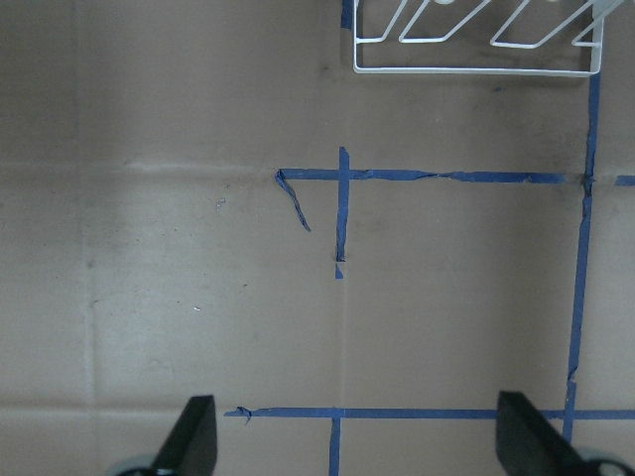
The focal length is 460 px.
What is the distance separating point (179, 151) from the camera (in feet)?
1.436

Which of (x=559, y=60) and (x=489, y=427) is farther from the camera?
(x=489, y=427)

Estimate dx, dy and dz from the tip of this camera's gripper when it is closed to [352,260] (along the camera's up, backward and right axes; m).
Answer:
(0.036, -0.291, 0.021)

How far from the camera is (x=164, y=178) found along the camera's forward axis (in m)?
0.440

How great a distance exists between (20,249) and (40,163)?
0.086 meters

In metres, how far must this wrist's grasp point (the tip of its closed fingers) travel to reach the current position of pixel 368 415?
0.333

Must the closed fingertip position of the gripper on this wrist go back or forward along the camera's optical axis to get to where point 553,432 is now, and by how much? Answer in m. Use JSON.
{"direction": "back", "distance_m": 0.042}

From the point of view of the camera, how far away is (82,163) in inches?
17.21

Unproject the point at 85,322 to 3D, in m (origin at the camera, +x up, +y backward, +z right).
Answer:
(-0.083, -0.454, -0.230)

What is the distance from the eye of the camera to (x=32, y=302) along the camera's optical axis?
451mm

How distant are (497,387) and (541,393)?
0.046 m

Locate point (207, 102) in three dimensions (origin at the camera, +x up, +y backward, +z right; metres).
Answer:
(0.127, -0.434, -0.105)

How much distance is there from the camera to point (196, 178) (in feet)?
1.446

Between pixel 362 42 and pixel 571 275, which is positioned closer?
pixel 362 42

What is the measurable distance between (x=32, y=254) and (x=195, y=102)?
0.711 ft

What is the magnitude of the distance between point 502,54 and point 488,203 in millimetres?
141

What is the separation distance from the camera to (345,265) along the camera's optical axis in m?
0.452

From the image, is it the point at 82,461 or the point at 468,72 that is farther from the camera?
the point at 82,461

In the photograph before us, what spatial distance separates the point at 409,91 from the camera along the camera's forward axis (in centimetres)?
43.6

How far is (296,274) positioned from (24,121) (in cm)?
29.4

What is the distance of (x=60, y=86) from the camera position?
1.409ft

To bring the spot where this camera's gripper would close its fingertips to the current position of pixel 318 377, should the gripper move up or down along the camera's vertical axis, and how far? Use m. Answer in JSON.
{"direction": "down", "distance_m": 0.082}

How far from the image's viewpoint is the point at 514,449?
0.433ft

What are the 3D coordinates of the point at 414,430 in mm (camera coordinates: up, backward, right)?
(-197, -470, 96)
